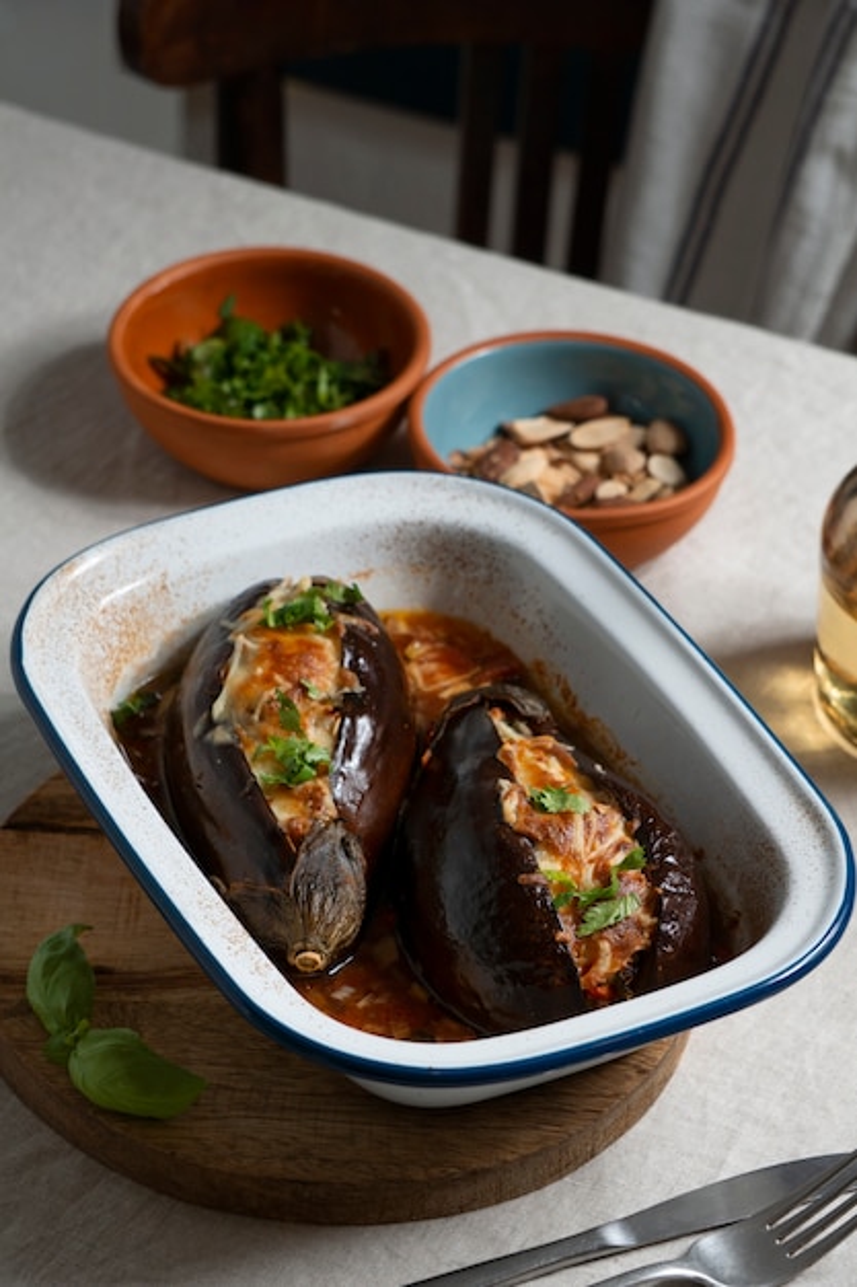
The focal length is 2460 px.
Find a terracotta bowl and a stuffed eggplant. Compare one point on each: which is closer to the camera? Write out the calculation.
Terracotta bowl: pixel (566, 377), depth ≈ 104.3 cm
Stuffed eggplant: pixel (290, 763), depth ≈ 77.8 cm
Comparison: 77.8 < 104.3
Answer: stuffed eggplant
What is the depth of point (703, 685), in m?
0.817
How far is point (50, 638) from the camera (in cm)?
81.8
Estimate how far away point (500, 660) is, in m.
0.882
